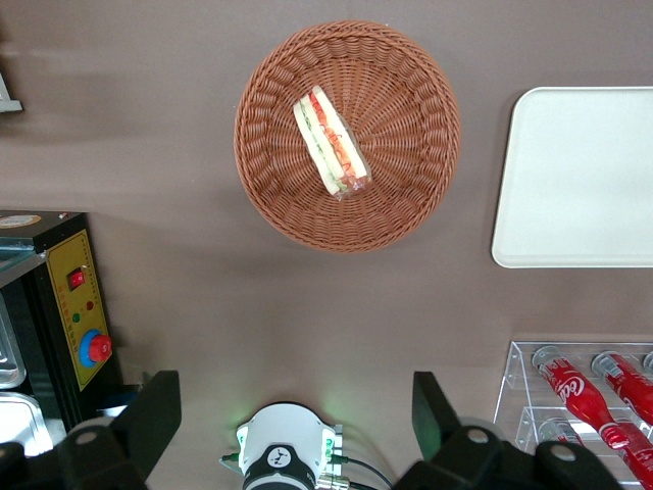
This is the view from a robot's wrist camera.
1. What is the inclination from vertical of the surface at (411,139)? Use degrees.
approx. 89°
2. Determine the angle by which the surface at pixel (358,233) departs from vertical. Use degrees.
approx. 35°
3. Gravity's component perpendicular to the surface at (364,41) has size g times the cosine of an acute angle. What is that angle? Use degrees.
approx. 65°
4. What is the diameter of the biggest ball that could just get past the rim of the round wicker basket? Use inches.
approx. 10.7 inches
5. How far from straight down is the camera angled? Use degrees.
approx. 21°
